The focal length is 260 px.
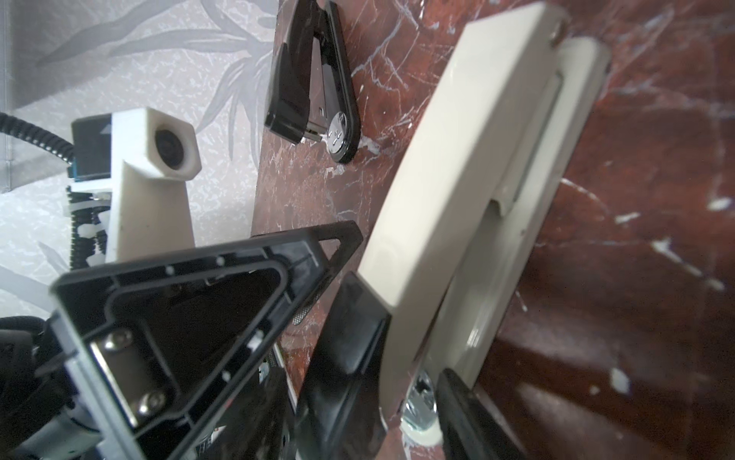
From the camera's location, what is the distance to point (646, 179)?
67 millimetres

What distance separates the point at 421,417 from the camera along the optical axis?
0.113 metres

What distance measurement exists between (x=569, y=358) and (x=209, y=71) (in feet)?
1.966

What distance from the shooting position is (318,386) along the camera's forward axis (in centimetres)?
8.8

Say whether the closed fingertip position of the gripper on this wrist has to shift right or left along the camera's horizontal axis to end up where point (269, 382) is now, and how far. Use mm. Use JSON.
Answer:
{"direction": "left", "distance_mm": 27}

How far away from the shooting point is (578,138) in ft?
0.262

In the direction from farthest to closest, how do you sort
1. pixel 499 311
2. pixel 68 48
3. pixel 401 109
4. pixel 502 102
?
pixel 68 48
pixel 401 109
pixel 499 311
pixel 502 102

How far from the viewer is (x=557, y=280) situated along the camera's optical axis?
0.081 m

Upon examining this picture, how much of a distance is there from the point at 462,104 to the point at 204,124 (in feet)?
1.783

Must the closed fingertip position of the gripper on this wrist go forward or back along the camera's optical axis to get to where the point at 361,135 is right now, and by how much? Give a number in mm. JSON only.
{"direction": "forward", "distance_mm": 92}

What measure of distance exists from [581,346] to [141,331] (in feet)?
0.445

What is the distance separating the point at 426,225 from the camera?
0.075 m

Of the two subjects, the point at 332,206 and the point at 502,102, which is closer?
the point at 502,102

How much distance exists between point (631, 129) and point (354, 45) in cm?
19.3

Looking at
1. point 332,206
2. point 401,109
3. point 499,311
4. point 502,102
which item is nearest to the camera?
point 502,102

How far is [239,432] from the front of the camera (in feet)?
0.212

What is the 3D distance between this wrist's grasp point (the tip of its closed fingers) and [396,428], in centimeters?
6.6

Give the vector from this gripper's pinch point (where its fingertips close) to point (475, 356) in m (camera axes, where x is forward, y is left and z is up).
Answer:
(0.003, -0.045, 0.007)

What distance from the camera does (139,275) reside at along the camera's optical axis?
0.267 ft

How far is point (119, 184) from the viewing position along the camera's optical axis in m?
0.116

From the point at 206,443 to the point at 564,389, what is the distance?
20.1 cm

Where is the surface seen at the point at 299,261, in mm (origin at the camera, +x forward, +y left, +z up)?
(86, 19, -9)

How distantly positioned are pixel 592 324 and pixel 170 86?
0.602 m

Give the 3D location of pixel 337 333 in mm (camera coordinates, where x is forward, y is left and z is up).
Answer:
(86, 7, -32)

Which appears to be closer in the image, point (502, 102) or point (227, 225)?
point (502, 102)

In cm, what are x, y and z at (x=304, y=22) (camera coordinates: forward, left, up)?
(20.6, 4.3, 15.6)

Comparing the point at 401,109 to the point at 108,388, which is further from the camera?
the point at 401,109
